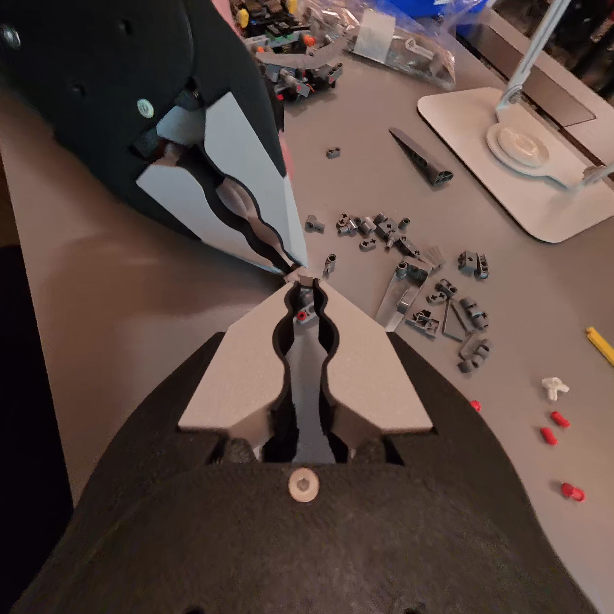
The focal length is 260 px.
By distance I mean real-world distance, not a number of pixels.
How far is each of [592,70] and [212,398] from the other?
396.9 centimetres

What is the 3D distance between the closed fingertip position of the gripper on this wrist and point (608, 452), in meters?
0.24

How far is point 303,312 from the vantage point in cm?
17.2

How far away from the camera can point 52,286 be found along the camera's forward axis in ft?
0.51

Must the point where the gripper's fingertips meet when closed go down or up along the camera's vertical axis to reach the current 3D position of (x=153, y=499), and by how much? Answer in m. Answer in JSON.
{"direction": "down", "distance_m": 0.050}

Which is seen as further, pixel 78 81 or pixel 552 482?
pixel 552 482

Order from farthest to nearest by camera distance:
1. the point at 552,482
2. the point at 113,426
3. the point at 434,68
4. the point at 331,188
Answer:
the point at 434,68
the point at 331,188
the point at 552,482
the point at 113,426

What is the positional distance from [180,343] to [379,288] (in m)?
0.14

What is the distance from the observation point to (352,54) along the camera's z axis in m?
0.33

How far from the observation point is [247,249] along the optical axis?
156 mm

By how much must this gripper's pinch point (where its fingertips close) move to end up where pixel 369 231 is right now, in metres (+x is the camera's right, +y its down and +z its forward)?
(0.052, -0.048, 0.063)

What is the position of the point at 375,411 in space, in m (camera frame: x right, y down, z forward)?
(0.018, 0.027, 0.067)

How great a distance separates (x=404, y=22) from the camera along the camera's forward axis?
0.33 metres

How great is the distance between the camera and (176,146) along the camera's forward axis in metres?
0.14

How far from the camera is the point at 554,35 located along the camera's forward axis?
8.561 ft

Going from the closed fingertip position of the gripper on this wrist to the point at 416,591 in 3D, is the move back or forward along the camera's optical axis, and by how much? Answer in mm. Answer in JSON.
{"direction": "back", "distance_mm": 114}

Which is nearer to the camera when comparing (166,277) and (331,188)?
(166,277)

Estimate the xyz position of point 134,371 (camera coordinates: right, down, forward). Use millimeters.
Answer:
(-98, 37, 147)

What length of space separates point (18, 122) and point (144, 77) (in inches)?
7.65

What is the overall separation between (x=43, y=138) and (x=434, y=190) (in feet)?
1.09

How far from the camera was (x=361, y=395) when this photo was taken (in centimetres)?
7.1

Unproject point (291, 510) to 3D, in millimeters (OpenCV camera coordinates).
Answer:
(-3, 36, 46)

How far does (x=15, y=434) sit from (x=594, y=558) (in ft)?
1.13

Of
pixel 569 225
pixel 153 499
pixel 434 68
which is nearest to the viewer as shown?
pixel 153 499

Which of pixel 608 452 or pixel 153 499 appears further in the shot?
pixel 608 452

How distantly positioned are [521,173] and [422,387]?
1.113 ft

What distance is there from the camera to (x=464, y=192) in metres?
0.26
